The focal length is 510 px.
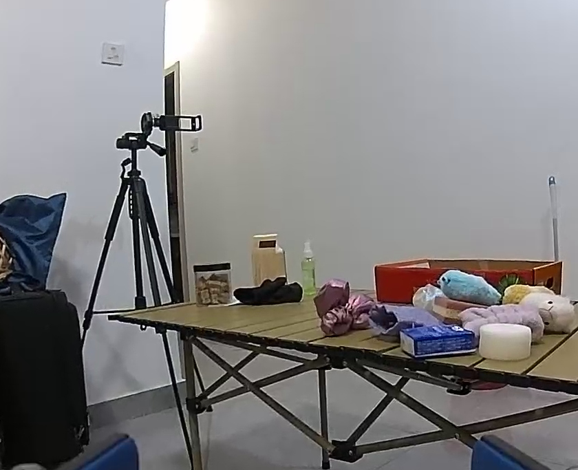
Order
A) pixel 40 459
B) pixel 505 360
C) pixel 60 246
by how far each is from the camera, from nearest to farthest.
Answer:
pixel 505 360 < pixel 40 459 < pixel 60 246

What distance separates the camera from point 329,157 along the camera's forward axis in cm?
274.2

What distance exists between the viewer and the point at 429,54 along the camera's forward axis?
2.274 m

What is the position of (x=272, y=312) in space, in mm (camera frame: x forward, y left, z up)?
(970, 31, -148)

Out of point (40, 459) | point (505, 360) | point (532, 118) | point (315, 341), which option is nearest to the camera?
point (505, 360)

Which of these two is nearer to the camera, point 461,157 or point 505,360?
point 505,360

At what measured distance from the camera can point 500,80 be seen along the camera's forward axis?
6.651 feet

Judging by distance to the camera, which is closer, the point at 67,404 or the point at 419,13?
the point at 67,404

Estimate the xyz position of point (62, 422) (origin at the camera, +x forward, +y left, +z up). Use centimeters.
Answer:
(122.0, 62.1, -48.6)

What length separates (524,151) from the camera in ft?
6.452

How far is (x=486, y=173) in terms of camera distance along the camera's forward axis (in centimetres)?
209.3

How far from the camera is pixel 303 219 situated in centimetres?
288.8

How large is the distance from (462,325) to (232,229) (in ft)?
9.378

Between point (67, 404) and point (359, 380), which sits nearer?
point (67, 404)

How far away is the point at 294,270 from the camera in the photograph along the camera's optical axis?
9.716ft

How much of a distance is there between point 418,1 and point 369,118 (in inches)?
26.14

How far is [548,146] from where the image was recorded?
1.888m

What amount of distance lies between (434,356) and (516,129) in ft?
5.752

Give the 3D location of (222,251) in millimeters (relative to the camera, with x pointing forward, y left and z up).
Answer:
(3478, 452, -108)

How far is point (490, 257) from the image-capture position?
2.082 metres

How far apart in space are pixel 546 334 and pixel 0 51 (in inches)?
70.69

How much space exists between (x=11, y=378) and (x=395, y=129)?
1.982m

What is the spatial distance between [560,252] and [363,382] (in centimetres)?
98.6
